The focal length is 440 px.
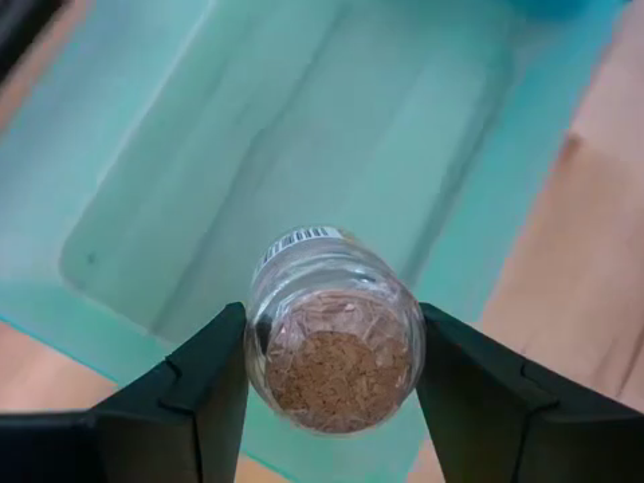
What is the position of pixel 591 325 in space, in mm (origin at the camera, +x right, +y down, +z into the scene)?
(142, 45, 238)

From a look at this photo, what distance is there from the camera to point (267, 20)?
238mm

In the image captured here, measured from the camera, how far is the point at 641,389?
0.777 ft

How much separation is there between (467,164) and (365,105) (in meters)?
0.064

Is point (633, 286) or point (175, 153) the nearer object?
point (175, 153)

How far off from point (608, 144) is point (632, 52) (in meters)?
0.059

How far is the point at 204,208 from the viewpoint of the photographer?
0.724 ft

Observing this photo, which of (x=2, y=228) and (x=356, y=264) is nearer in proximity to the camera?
(x=356, y=264)

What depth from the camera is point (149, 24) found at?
22.9 cm

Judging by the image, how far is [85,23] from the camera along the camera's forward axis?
0.736 ft

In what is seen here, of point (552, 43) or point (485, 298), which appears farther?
point (552, 43)

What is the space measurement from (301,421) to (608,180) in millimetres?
244

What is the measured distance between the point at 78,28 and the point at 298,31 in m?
0.118

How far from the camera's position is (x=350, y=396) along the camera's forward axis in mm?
83

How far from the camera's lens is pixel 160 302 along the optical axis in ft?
0.694

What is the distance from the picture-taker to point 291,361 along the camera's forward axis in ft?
0.270

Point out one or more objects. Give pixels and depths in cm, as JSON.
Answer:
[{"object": "spice jar", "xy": [333, 333], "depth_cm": 8.2}, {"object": "green bin", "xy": [183, 175], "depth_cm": 22.1}]

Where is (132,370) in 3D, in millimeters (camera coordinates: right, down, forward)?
(-93, 63, 205)
